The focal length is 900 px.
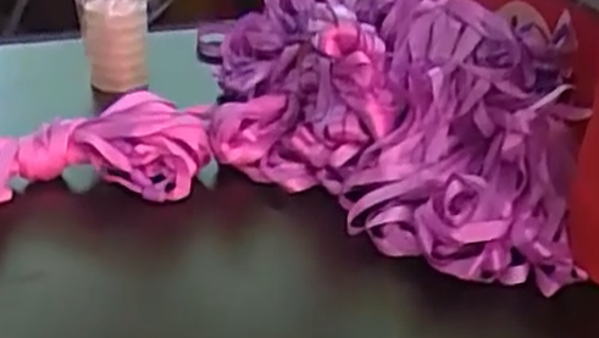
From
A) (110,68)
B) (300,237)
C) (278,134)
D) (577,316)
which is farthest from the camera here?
(110,68)

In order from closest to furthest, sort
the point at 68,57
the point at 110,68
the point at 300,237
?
the point at 300,237 < the point at 110,68 < the point at 68,57

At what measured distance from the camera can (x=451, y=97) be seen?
62.0 centimetres

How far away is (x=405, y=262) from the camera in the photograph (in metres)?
0.541

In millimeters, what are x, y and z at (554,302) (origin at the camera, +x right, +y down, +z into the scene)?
(146, 76, 516)

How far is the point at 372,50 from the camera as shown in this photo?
1.952ft

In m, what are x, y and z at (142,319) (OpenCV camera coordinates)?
(-0.097, 0.093, 0.564)

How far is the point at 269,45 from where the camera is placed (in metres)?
0.735

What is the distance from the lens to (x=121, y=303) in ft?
1.844

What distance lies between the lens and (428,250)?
527mm

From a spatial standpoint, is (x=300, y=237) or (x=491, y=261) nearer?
(x=491, y=261)

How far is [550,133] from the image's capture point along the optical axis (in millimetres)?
611

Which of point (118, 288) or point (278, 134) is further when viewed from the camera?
point (278, 134)

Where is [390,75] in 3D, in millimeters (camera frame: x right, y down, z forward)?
(65, -67, 637)

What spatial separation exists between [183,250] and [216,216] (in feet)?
0.109

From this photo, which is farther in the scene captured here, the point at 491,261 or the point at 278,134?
the point at 278,134

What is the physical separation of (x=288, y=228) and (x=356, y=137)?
77 millimetres

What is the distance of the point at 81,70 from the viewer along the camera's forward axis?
2.729 feet

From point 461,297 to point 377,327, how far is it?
5.5 cm

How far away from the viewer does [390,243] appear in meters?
0.540

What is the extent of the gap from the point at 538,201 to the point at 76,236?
0.289 metres

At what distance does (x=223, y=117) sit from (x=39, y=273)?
0.160 meters

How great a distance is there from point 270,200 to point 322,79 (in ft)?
0.374
